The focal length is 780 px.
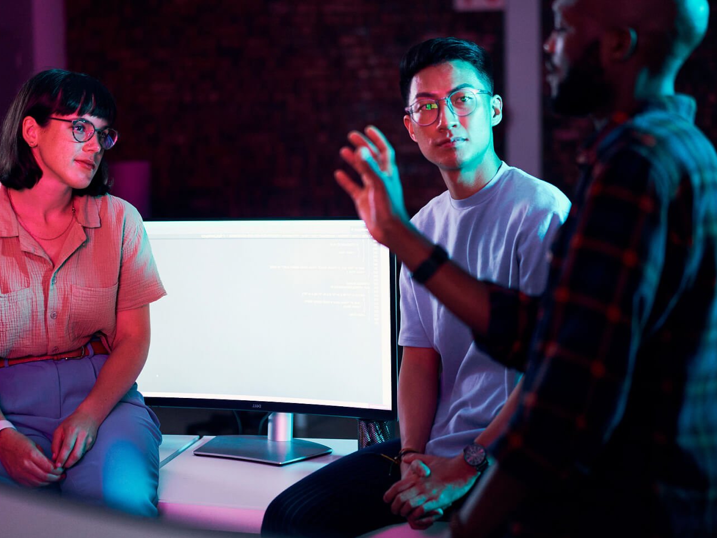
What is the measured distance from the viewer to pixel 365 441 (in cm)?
167

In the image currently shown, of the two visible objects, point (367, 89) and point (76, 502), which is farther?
point (367, 89)

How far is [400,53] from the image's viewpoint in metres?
5.75

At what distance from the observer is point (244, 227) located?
162 centimetres

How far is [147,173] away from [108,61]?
1.11 meters

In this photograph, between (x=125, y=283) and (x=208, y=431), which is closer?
(x=125, y=283)

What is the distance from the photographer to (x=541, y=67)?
226 inches

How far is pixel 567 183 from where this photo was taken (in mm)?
5807

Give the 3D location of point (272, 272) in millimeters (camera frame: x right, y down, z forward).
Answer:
(-177, 7, 1611)

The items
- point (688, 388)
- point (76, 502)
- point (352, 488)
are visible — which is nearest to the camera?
point (76, 502)

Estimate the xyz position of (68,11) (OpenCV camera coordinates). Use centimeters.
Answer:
(-227, -201, 606)

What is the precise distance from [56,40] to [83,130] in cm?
513

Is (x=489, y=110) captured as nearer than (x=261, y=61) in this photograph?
Yes

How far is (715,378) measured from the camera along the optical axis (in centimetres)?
66

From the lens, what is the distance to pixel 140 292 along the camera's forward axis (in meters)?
1.55

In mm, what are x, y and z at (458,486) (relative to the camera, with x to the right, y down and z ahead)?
(167, 363, 1315)

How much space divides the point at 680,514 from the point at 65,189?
1310 millimetres

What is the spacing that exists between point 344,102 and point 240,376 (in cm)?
447

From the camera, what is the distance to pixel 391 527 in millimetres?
1384

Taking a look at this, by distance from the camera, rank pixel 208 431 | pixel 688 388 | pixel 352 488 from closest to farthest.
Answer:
pixel 688 388
pixel 352 488
pixel 208 431

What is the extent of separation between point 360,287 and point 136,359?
1.50 feet

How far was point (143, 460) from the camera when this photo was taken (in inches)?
54.9

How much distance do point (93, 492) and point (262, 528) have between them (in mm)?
290
